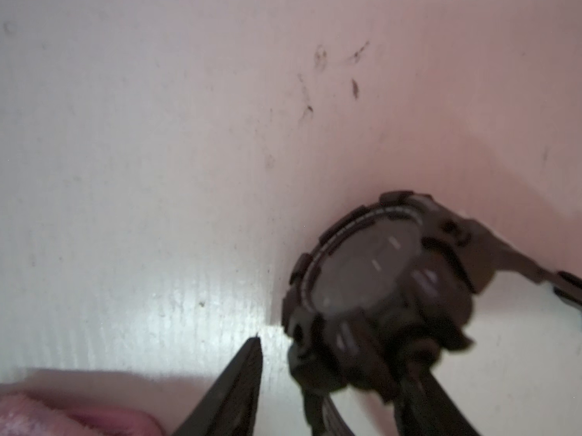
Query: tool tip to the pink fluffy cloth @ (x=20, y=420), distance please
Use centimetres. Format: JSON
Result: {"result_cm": 12.6}
